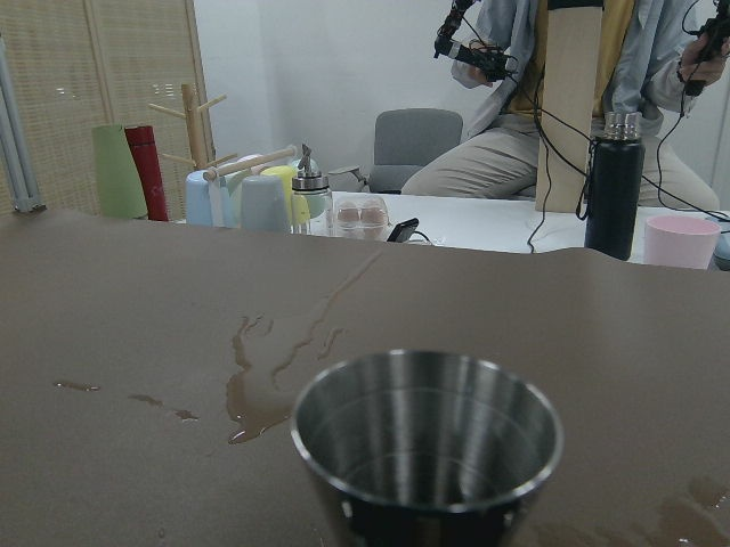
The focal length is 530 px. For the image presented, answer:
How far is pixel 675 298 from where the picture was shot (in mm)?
461

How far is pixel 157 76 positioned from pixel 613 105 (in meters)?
1.391

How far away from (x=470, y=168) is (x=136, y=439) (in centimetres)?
123.0

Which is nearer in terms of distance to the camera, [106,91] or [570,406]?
[570,406]

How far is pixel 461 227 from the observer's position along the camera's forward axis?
3.450 feet

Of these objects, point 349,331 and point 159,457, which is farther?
point 349,331

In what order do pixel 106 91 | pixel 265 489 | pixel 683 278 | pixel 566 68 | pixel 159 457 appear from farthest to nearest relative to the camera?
pixel 106 91 → pixel 566 68 → pixel 683 278 → pixel 159 457 → pixel 265 489

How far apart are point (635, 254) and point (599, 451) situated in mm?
672

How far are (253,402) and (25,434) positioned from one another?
0.446 ft

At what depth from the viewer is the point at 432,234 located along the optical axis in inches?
39.98

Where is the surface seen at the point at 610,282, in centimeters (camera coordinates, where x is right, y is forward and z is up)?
(23.0, 49.8, -0.5)

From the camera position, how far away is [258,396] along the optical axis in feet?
1.141

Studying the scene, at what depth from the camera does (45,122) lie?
136.0cm

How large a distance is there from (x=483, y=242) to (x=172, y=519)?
79.1cm

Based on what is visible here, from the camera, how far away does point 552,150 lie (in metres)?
1.084

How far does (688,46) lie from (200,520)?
4.297 ft

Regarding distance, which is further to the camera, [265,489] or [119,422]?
[119,422]

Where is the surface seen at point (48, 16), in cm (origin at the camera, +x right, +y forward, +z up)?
(-80.6, 134.0, 66.2)

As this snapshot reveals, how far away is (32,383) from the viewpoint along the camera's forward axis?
1.222 feet

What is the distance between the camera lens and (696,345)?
384 mm

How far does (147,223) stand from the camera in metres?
0.767

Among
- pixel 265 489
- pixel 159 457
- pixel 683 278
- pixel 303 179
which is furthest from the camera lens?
pixel 303 179

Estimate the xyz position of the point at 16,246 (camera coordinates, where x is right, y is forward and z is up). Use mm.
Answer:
(-450, 681, 38)
